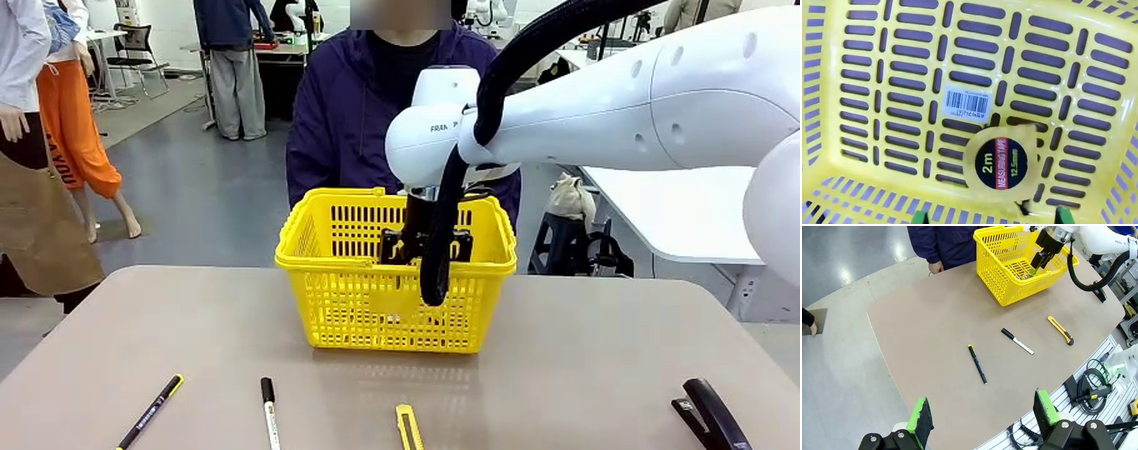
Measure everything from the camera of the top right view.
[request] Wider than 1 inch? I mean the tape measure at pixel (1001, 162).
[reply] Yes
